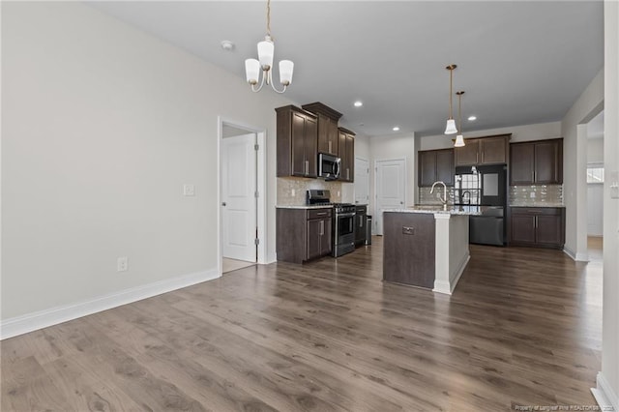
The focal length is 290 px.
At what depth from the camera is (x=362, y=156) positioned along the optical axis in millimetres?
7484

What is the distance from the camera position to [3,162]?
2066 mm

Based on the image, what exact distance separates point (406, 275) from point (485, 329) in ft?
3.88

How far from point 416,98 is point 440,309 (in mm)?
3509

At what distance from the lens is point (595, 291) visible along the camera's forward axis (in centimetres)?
310

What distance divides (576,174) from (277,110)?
5097mm

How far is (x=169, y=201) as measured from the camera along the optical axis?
3.14 metres

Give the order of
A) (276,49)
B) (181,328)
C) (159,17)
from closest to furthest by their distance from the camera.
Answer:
(181,328) < (159,17) < (276,49)

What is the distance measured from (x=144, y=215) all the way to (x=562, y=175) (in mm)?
7392

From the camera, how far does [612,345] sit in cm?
135

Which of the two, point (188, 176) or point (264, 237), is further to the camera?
point (264, 237)

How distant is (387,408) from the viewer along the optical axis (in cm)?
137

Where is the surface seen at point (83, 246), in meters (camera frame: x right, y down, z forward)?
(-1.96, 0.35, 2.48)

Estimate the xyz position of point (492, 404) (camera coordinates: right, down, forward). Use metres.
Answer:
(0.89, 0.97, 1.39)

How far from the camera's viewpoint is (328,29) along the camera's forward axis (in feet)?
9.12

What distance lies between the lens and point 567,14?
8.31 feet

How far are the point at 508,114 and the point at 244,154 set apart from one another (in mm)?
5087

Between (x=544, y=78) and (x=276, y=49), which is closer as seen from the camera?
(x=276, y=49)

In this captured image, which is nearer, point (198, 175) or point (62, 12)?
point (62, 12)

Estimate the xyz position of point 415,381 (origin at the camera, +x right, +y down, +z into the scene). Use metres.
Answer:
(0.58, 0.97, 1.57)

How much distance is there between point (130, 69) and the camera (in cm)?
278

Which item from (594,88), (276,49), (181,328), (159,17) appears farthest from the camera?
(594,88)

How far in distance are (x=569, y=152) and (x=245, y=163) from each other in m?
5.91
